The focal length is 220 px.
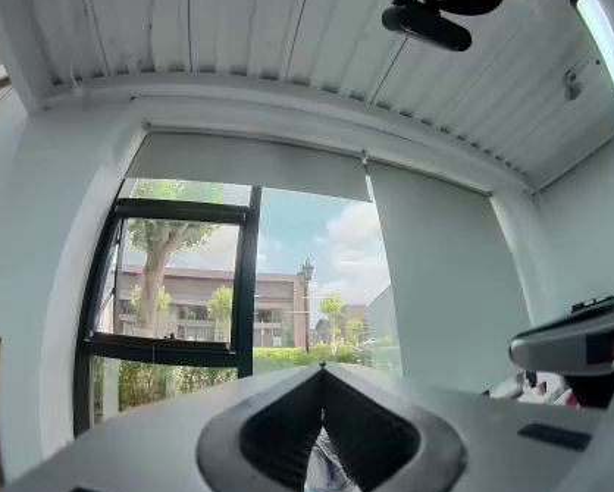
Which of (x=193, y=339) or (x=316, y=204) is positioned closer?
(x=193, y=339)

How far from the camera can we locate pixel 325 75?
1410mm

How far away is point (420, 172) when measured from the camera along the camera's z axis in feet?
6.061

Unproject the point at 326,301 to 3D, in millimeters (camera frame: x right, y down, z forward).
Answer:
(111, 316, 1220)

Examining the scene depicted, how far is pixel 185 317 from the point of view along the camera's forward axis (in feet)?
3.467

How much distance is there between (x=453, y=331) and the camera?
1238 millimetres

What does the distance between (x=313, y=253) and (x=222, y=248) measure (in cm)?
53.7

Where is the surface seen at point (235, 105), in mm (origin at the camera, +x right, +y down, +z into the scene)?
(-493, -973, 1358)

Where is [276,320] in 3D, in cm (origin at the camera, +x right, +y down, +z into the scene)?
(-16.0, 39.4, 112.3)

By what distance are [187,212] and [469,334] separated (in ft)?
6.593

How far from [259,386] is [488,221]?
2595 millimetres

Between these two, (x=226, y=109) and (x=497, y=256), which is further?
(x=497, y=256)

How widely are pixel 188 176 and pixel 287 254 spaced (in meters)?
0.784

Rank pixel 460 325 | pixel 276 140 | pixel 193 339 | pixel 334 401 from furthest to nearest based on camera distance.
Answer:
pixel 276 140, pixel 460 325, pixel 193 339, pixel 334 401

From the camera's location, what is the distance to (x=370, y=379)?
7.9cm

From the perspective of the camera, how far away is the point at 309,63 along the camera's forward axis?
132.9 centimetres

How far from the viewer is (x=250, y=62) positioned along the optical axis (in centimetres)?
129.6

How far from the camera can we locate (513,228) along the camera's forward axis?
180.5cm

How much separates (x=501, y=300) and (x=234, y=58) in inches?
109.73

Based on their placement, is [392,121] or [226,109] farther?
[392,121]

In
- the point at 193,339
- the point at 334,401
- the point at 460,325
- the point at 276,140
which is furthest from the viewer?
the point at 276,140

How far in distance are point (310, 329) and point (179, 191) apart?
117.3 centimetres

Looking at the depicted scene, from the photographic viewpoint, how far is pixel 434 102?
151.5 centimetres
